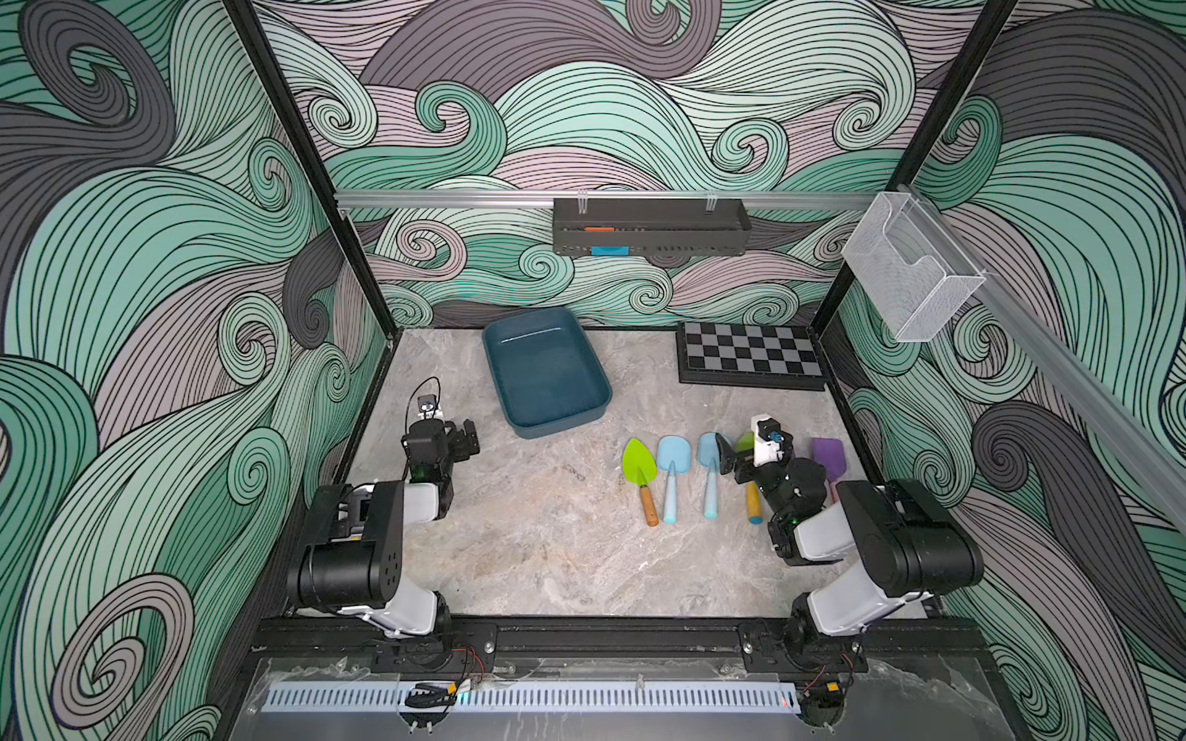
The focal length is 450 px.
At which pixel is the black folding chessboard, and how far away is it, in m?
(741, 355), 1.125 m
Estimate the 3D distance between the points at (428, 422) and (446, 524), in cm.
24.3
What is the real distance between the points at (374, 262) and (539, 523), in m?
0.752
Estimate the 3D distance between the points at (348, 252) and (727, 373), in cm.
95.2
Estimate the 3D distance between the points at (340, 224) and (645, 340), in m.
0.781
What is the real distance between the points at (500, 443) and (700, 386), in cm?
50.4
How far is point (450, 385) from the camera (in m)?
1.120
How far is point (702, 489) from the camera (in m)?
0.933
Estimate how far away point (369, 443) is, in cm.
101.6
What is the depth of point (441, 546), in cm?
86.1
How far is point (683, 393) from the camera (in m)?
1.101
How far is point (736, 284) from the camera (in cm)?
117.9
